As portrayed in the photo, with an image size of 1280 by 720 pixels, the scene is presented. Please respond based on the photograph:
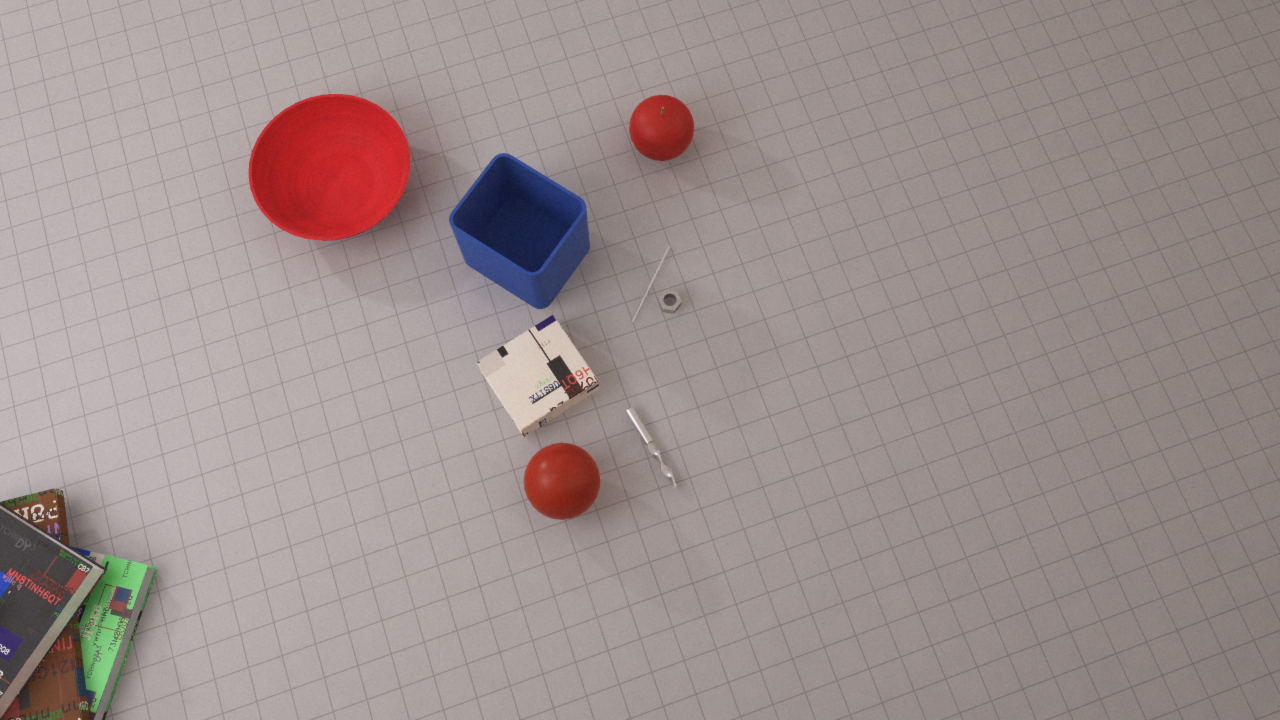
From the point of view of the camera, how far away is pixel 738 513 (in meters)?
0.981

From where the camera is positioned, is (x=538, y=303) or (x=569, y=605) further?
(x=538, y=303)

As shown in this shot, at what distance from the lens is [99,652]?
923 millimetres

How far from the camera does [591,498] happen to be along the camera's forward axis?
3.078 feet

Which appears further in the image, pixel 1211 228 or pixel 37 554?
pixel 1211 228

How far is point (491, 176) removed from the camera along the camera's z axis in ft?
3.255

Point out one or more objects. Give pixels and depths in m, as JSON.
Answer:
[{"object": "bin", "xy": [521, 230], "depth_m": 1.052}, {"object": "ball", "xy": [562, 481], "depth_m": 0.921}]

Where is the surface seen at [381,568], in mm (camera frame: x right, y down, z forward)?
(-228, 184, 965)

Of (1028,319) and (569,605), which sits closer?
(569,605)

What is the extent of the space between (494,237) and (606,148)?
143mm

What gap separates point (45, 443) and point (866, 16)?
892mm

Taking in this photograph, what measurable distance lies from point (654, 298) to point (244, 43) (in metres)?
0.496

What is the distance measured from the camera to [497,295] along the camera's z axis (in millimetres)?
1037

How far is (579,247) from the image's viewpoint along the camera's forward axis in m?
1.013

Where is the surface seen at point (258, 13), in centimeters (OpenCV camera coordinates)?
(-39.0, -35.4, 112.1)

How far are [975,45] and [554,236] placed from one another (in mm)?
474

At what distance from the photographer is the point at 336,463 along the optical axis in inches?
39.01

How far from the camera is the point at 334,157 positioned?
3.516ft
